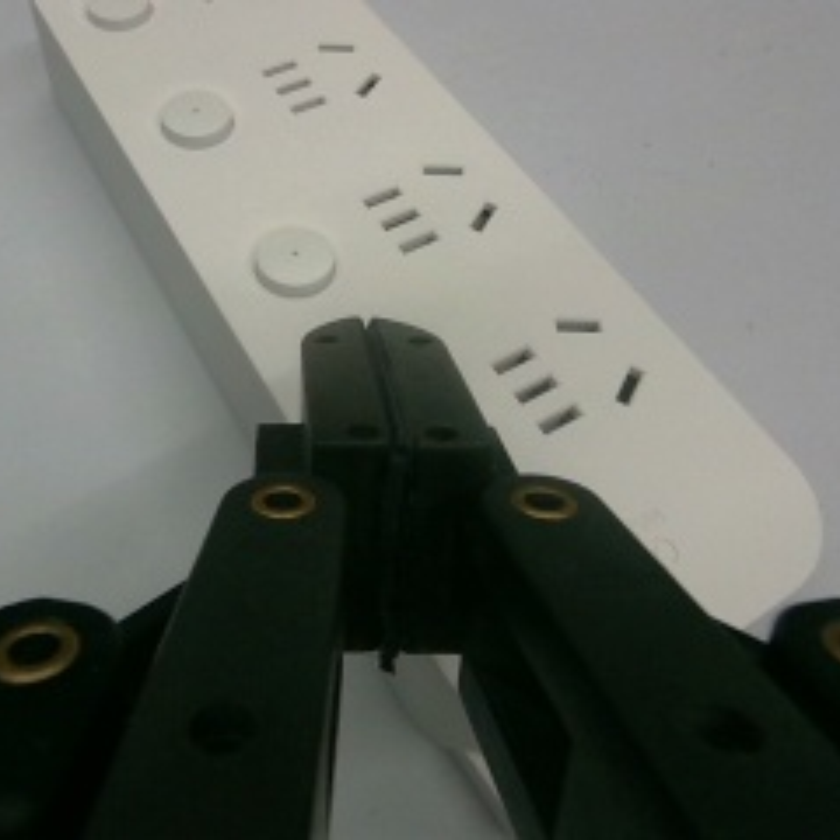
**So how far away from us is the round button @ (295, 260) in this picture? Report lengths in millimetres.**
139

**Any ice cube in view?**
No.

